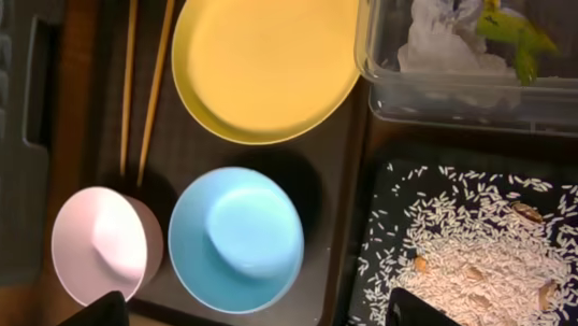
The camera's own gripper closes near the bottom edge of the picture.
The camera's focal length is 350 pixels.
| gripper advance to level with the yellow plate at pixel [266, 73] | 11 in |
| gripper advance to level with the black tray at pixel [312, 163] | 9 in |
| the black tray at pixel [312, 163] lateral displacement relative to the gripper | 2 in to the right |
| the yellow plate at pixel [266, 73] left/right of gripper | Right |
